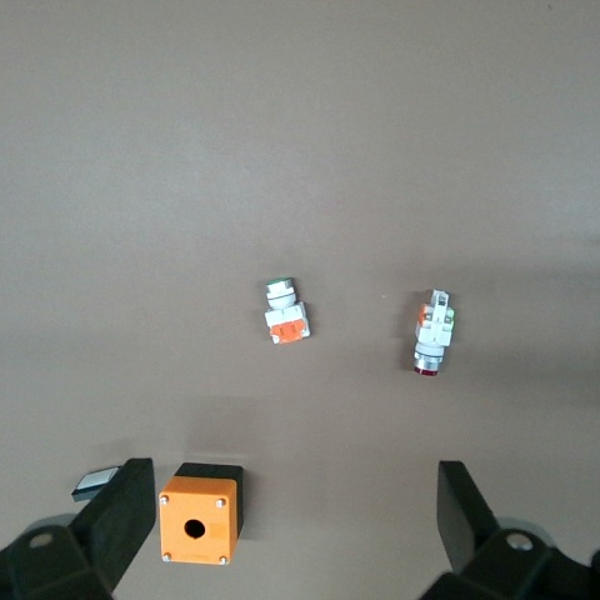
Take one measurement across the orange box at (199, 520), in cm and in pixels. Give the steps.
Actual span ~ 9.8 cm
Endpoints: (199, 562), (201, 464)
Apparent span = sqrt((201 - 199)**2 + (562 - 464)**2) = 98 px
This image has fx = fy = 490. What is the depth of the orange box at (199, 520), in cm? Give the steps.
Depth = focal length * actual span / apparent span = 490 * 9.8 / 98 = 49.0 cm
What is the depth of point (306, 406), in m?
0.524
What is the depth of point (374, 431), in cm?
52.5
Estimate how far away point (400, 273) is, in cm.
49.5
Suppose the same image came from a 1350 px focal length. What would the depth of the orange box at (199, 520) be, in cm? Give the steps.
Depth = focal length * actual span / apparent span = 1350 * 9.8 / 98 = 135.0 cm
